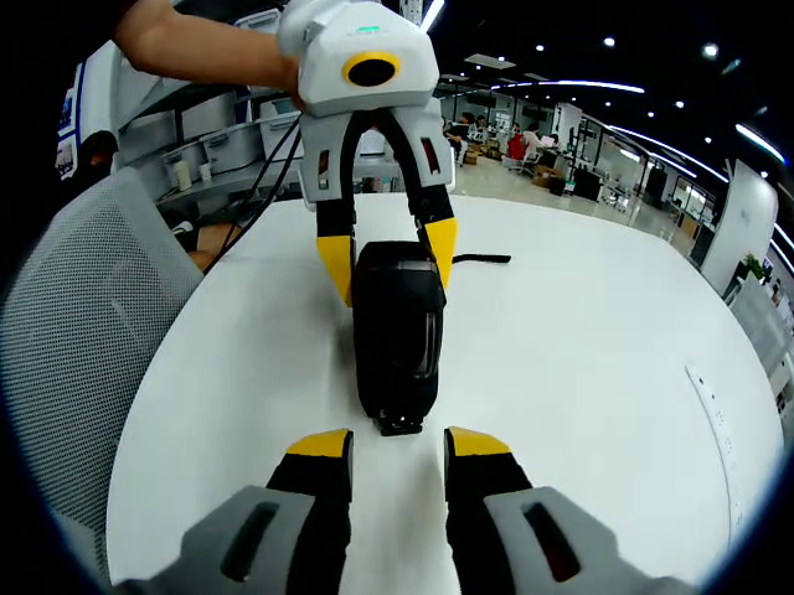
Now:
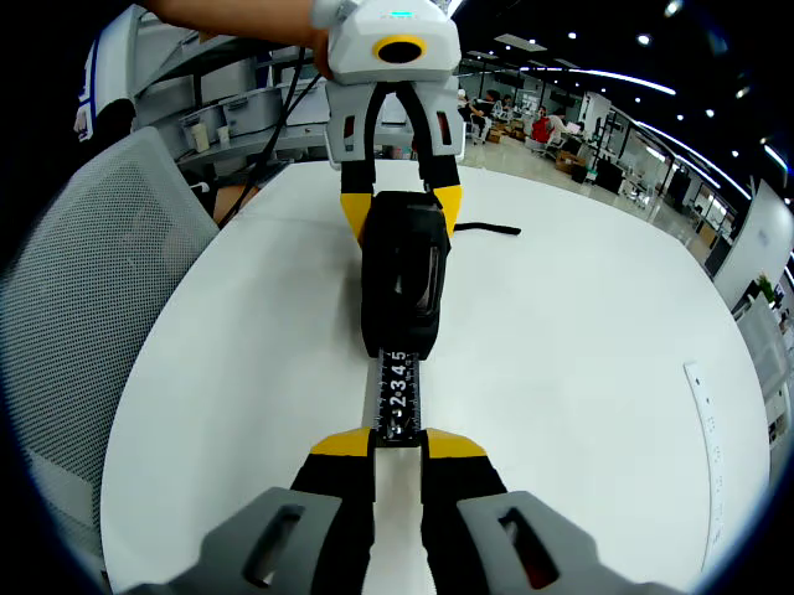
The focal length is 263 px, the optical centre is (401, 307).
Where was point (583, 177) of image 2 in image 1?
[562, 189]
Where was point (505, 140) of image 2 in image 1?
[482, 161]
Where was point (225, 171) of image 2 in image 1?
[208, 209]
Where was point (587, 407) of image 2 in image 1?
[595, 427]
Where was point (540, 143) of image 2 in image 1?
[516, 160]
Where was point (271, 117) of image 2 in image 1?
[251, 153]
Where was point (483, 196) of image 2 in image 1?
[469, 226]
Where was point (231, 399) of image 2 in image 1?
[228, 455]
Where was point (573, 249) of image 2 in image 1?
[563, 267]
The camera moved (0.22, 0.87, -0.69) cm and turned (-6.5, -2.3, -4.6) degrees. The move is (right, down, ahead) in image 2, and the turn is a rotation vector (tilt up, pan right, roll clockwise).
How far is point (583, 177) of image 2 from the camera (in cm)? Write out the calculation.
Same point in image 1: (562, 189)
Lens distortion: too large to triangulate
Depth ≈ 291.1 cm
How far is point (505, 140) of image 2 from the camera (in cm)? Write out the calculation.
Same point in image 1: (482, 161)
Lens distortion: too large to triangulate
Depth ≈ 391.1 cm
